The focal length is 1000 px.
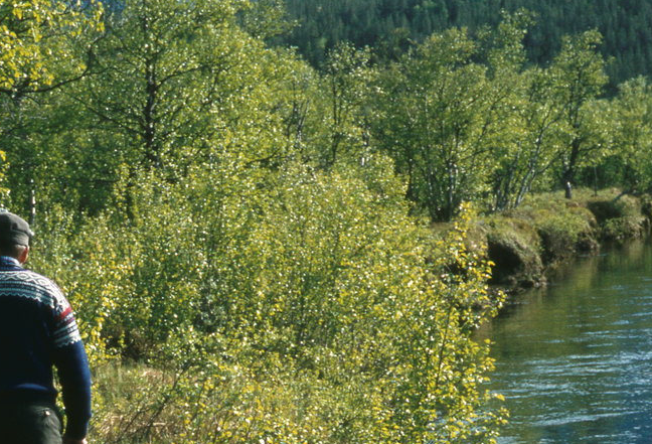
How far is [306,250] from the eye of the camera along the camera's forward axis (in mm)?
16766

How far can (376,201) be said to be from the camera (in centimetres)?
2529

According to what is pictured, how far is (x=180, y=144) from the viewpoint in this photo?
27.0m

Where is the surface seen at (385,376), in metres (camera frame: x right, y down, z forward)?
(0.77, 2.00, 13.00)

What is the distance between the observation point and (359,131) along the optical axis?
47774mm

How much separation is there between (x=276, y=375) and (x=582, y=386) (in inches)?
489

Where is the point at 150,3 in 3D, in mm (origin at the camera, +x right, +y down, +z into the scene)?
(-4941, -6135, 28027)

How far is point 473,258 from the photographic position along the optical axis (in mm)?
11036

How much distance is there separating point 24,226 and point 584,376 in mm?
19433

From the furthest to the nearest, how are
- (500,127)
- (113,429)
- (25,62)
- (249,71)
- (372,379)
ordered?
1. (500,127)
2. (249,71)
3. (372,379)
4. (113,429)
5. (25,62)

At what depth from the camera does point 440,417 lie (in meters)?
11.6

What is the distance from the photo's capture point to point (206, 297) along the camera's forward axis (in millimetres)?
16179

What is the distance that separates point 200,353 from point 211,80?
62.3 ft

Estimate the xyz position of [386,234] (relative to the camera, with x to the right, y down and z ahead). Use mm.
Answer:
(1214, 248, 20278)

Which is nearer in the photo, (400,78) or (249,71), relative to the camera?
(249,71)

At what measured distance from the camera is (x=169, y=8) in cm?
2817

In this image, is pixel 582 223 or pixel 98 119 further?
pixel 582 223

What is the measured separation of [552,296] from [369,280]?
22655 millimetres

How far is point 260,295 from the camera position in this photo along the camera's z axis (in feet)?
49.1

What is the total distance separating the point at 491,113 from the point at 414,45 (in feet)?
18.1

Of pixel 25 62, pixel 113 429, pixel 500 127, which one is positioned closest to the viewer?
pixel 25 62

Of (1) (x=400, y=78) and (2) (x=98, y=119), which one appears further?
(1) (x=400, y=78)

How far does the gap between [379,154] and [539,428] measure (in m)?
18.4
